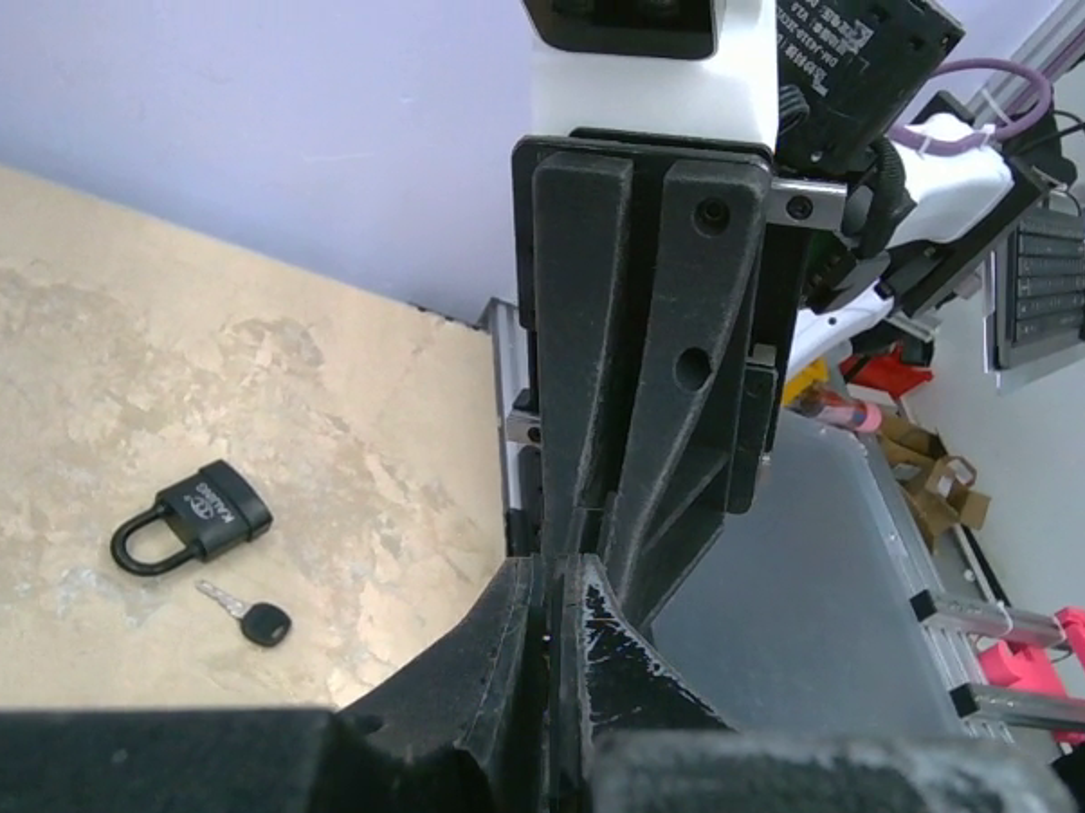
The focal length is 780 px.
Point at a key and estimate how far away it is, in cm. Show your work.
Pixel: (264, 621)
Opposite edges: (201, 592), (285, 634)
Size in pixels = sqrt((285 - 201)^2 + (634 - 592)^2) = 94 px
Actual size ≈ 5.8 cm
Distance = focal length * actual size / size in pixels = 780 * 5.8 / 94 = 48.1 cm
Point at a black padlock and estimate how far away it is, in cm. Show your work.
Pixel: (217, 514)
Opposite edges: (165, 488), (205, 559)
Size in pixels = sqrt((205 - 165)^2 + (559 - 488)^2) = 81 px
Actual size ≈ 5.1 cm
Distance = focal length * actual size / size in pixels = 780 * 5.1 / 81 = 49.1 cm
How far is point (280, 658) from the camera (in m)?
0.481
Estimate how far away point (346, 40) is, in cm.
60.1
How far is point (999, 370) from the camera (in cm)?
68.8
